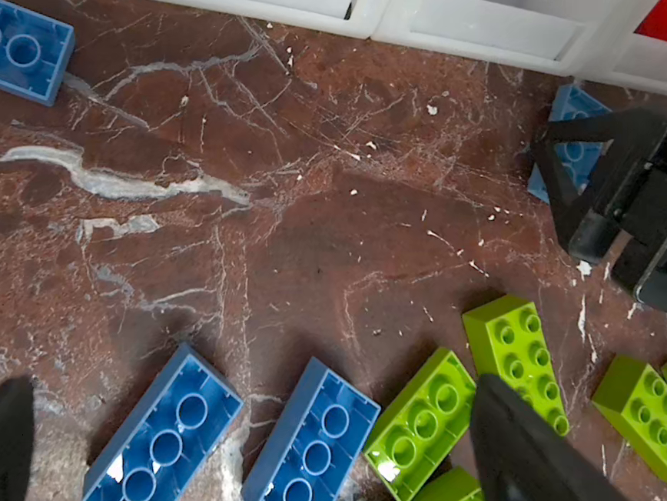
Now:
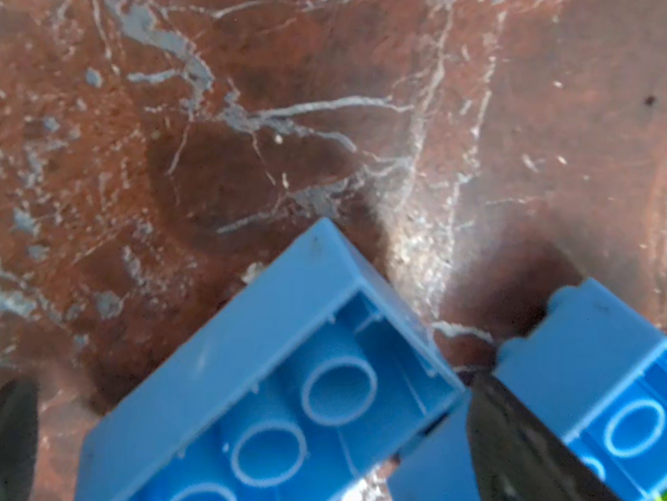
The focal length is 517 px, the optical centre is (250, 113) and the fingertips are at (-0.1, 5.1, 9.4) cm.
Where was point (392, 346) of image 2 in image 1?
[214, 389]
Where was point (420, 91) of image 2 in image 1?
[218, 282]
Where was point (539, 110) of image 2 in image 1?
[271, 283]
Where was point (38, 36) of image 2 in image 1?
[66, 284]
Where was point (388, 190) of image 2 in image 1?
[213, 328]
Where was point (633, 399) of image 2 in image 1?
[328, 404]
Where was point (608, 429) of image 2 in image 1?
[322, 422]
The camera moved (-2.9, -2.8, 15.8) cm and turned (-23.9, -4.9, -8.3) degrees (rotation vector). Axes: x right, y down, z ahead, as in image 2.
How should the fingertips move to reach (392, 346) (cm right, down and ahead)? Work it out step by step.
In image 1: (214, 389)
Lens distortion: small, but non-square pixels can throw off triangulation
Estimated depth: about 9.4 cm
Right of the camera: about 2.6 cm
Down from the camera: about 4.0 cm
From the fingertips = (right, down, depth) - fingertips = (2.6, 4.0, 9.4) - (-0.1, 5.1, 9.4) = (2.7, -1.1, 0.0) cm
Would the fingertips close on that exact spot? maybe
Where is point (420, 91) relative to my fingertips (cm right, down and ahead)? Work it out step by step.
In image 1: (218, 282)
Lens distortion: small
Without the rotation = (218, 282) rotated by (23.9, 4.9, 8.3) degrees = (256, 58)
Disparity in x = 256 - 420 = -164 px
Pixels from centre = 256 - 250 = 6 px
Depth = (focal length * move right - pixels from centre * move ahead) / disparity = (517 * (-2.9) - 6 * 15.8) / (-164) = (-1499.3 - 94.8) / (-164) = -1594.1 / (-164) = 9.7 cm
Right of the camera = (x - centre x) * depth / focal length = (420 - 250) * 9.7 / 517 = 3.2 cm
Down from the camera = (y - centre y) * depth / focal length = (91 - 113) * 9.7 / 517 = -0.4 cm
From the fingertips = (right, down, depth) - fingertips = (3.2, -0.4, 9.7) - (-0.1, 5.1, 9.4) = (3.3, -5.5, 0.3) cm
Would the fingertips close on that exact spot? no
